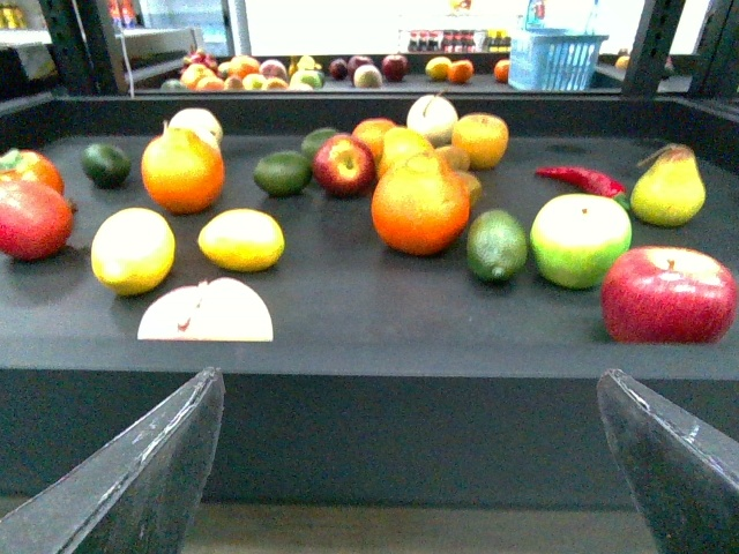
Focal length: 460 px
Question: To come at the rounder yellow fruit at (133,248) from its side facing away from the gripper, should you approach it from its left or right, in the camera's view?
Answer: left

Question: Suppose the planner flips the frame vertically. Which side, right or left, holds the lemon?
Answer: left

